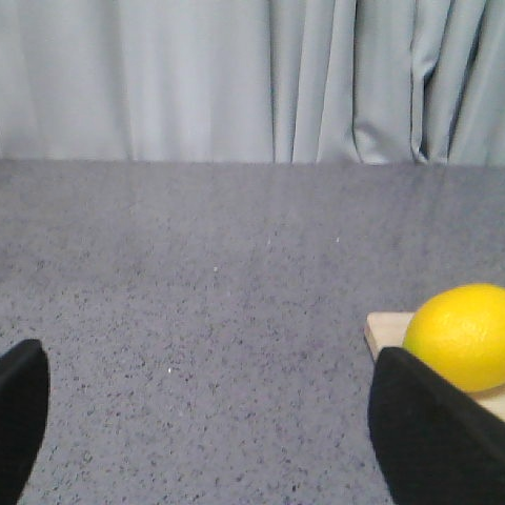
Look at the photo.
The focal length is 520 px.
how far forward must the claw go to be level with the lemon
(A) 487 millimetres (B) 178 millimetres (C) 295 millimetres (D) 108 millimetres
B
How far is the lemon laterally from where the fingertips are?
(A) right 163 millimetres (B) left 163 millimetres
A
